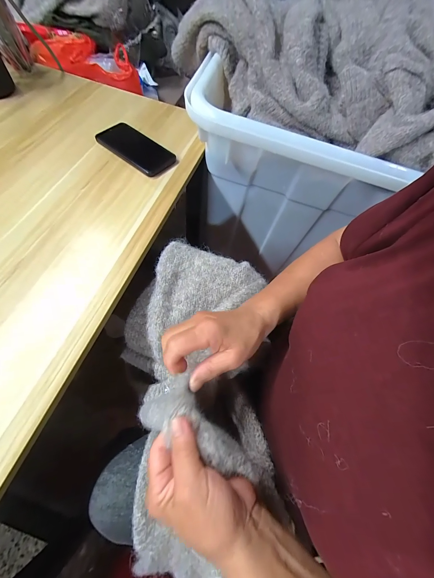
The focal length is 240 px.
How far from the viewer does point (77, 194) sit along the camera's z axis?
0.416 metres

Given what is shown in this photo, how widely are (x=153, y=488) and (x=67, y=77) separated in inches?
31.70

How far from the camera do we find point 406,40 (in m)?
0.375

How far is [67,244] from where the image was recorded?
1.209ft

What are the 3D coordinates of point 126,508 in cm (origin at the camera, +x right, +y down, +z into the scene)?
(-11.1, 27.1, 29.6)

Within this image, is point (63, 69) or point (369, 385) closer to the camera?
point (369, 385)

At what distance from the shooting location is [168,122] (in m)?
0.532

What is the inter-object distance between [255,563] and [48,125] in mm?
705

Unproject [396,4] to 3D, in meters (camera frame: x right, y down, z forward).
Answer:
(0.336, -0.533, 0.451)

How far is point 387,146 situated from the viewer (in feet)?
1.258

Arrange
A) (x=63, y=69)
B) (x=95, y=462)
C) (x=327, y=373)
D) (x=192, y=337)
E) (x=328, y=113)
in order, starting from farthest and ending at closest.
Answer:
(x=95, y=462) > (x=63, y=69) > (x=328, y=113) > (x=192, y=337) > (x=327, y=373)

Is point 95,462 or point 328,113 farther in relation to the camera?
point 95,462

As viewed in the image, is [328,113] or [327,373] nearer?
[327,373]

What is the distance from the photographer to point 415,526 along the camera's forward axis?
0.120m

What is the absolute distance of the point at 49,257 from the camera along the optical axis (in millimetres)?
359

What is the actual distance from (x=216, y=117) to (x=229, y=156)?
81 millimetres

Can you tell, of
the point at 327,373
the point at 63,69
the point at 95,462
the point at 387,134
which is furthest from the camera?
the point at 95,462

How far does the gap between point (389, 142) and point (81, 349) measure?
0.547 meters

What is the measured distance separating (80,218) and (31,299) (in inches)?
5.79

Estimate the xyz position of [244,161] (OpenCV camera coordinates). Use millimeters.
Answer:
(53, -249, 470)

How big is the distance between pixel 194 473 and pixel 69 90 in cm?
75.5

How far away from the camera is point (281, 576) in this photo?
0.167 m

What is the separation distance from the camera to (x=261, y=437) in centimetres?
27.3
